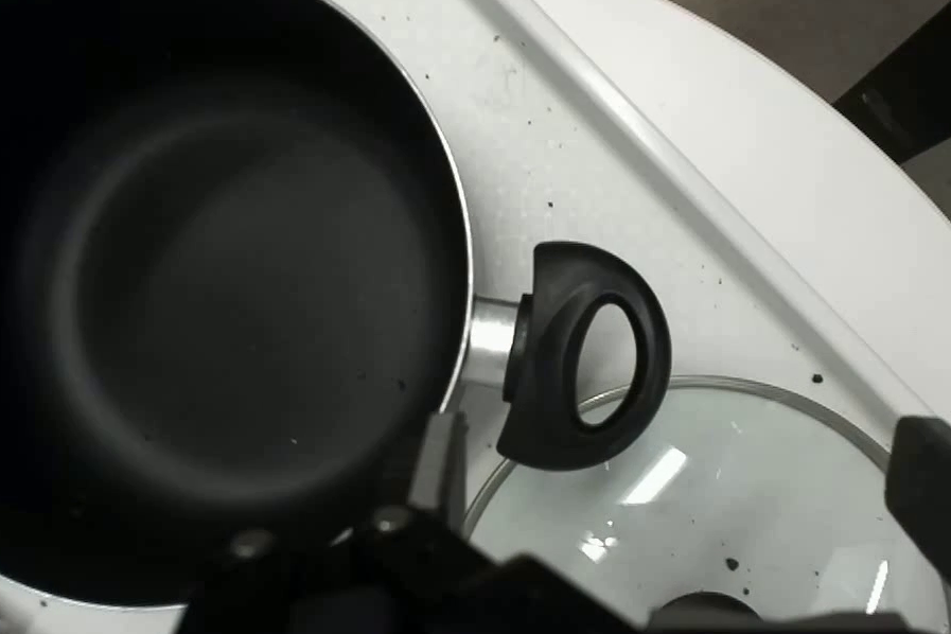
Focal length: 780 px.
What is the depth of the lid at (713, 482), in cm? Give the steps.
True size ≈ 9.9 cm
Endpoints: (709, 590), (717, 388)
Size in pixels = √((717 - 709)² + (590 - 388)²) = 202 px
Depth = focal length × true size / size in pixels = 780 × 9.9 / 202 = 38.2 cm
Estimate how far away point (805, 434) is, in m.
0.38
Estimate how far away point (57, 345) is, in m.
0.39
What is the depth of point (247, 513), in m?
0.38
